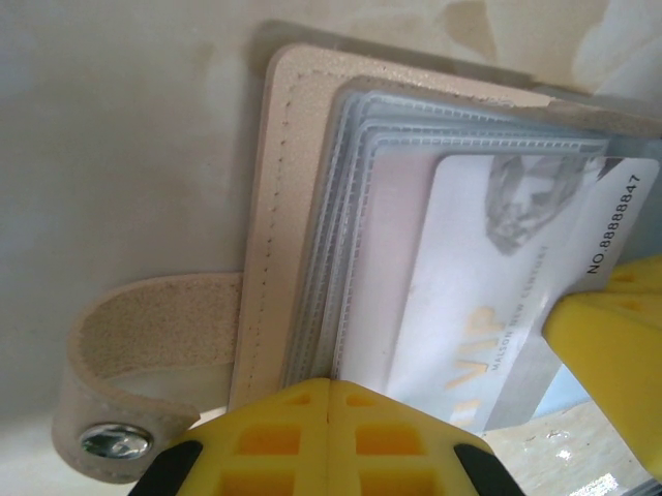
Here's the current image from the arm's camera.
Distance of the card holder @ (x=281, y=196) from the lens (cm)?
7
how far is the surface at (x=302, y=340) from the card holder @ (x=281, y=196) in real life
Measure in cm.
3
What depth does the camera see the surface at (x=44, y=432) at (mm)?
79
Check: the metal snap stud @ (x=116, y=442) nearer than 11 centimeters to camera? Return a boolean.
True
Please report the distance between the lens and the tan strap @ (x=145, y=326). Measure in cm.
8
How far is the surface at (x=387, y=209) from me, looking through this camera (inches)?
3
